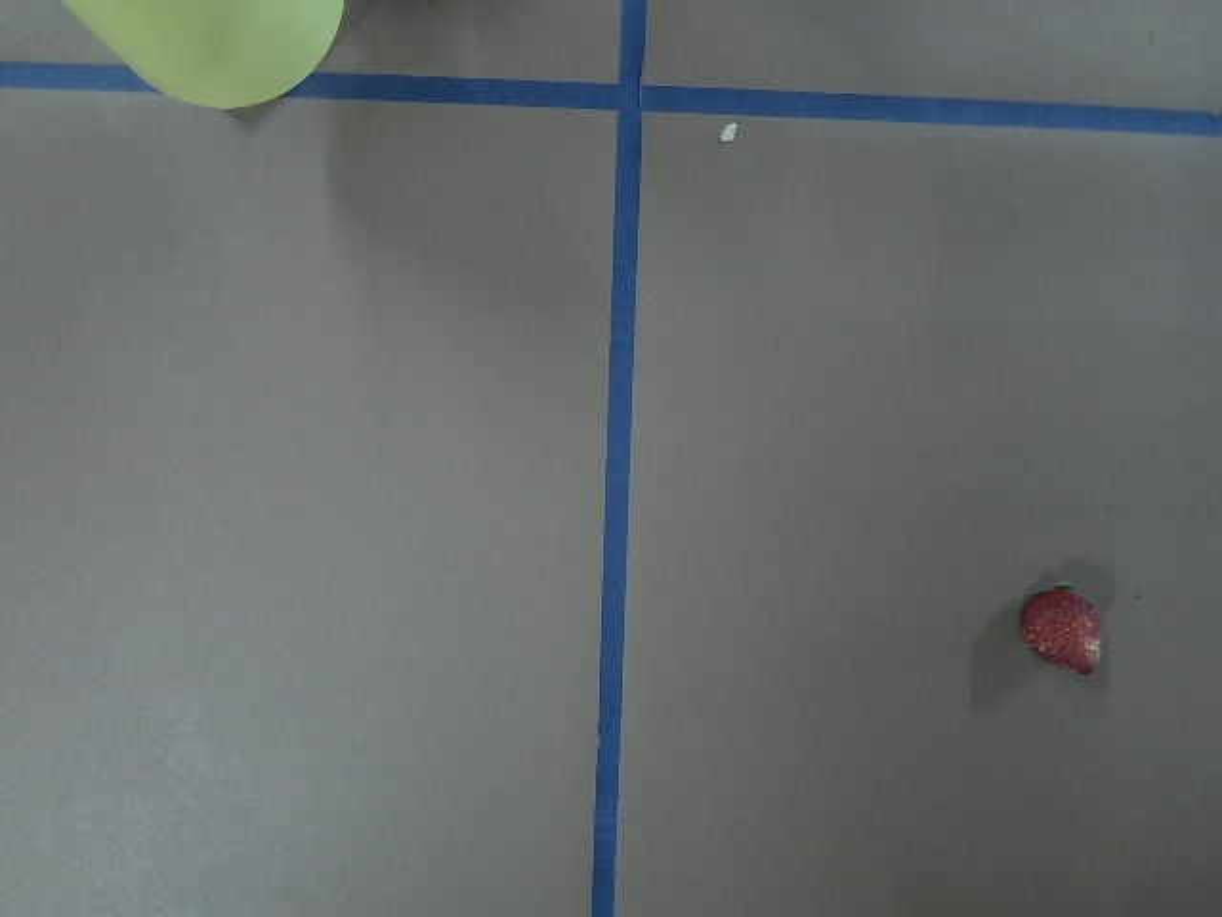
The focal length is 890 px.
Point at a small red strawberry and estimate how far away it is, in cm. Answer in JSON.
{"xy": [1062, 625], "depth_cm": 34.9}
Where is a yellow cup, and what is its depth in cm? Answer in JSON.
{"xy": [210, 52], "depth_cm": 24.4}
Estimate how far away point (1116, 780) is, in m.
0.387
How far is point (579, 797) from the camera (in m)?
0.381
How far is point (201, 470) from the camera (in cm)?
36.0
